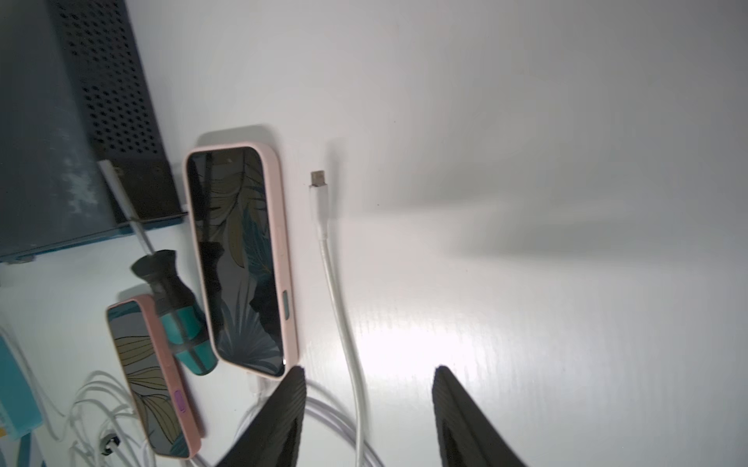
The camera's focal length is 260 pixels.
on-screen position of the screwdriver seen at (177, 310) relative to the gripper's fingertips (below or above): above
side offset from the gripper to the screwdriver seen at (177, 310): 13.6 cm to the left
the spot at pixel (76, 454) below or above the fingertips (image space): below
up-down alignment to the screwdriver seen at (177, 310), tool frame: 4.3 cm down
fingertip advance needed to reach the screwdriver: 7.9 cm
